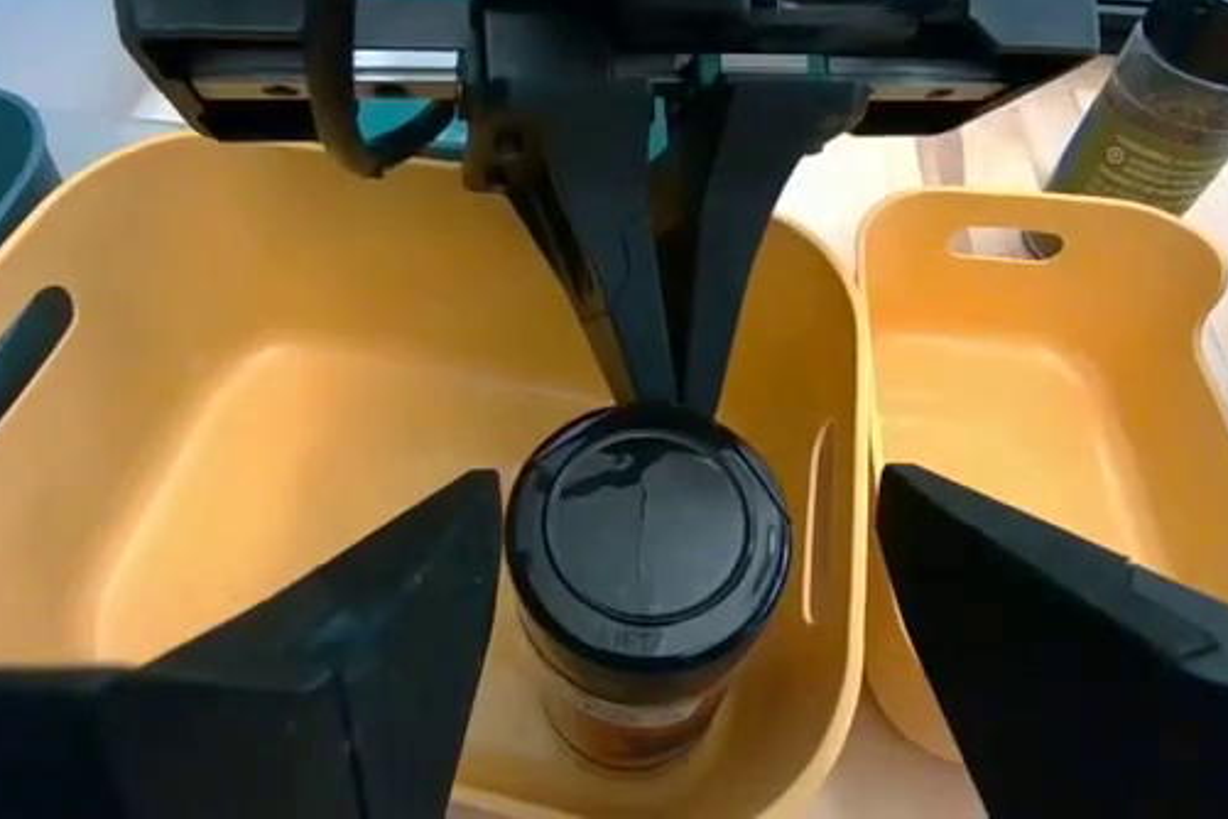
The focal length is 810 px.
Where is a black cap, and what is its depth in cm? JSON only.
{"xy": [645, 513], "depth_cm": 12.8}
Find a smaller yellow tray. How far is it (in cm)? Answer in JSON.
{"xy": [1047, 400], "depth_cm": 26.3}
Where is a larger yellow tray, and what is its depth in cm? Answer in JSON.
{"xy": [324, 351], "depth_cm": 26.6}
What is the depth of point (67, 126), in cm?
31.0
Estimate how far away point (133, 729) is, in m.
0.04
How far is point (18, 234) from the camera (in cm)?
19.1
